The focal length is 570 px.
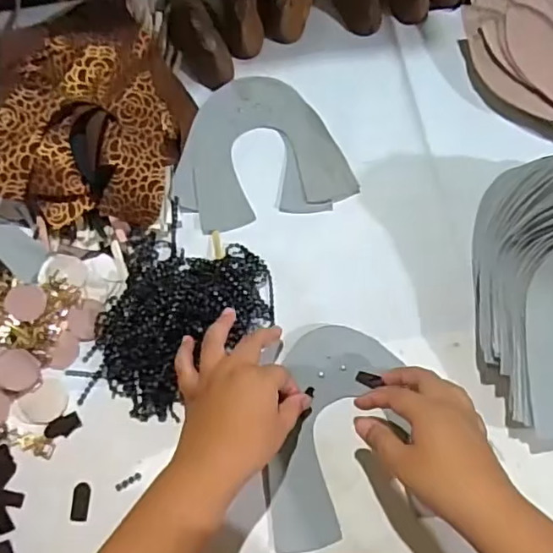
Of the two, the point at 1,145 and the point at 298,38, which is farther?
the point at 298,38

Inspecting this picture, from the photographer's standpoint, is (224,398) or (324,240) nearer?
(224,398)

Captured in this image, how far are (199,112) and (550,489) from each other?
1.517ft

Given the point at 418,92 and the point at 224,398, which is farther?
the point at 418,92

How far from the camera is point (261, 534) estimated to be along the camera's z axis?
0.430m

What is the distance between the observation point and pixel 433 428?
37.4 cm

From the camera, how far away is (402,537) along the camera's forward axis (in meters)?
0.430

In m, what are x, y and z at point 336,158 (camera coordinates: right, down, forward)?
(0.060, -0.117, 0.566)

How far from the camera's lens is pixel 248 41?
1.987 ft

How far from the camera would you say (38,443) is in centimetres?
46.6

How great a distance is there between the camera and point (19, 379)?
1.569 ft

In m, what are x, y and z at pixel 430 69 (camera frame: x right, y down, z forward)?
(0.162, -0.217, 0.600)

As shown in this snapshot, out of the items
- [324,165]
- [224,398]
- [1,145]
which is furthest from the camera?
[324,165]

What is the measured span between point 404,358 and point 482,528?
0.539 ft

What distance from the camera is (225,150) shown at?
57.2 centimetres

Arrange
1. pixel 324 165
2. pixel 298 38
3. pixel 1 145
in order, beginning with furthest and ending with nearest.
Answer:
pixel 298 38 → pixel 324 165 → pixel 1 145

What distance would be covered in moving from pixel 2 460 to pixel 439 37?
23.28 inches

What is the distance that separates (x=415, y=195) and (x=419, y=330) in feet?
0.442

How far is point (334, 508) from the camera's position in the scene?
438 millimetres

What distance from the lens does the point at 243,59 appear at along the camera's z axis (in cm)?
62.1

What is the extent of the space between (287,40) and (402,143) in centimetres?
17.5

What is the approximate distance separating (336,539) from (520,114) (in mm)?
423

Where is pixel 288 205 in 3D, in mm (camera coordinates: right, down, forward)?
(12, -68, 549)
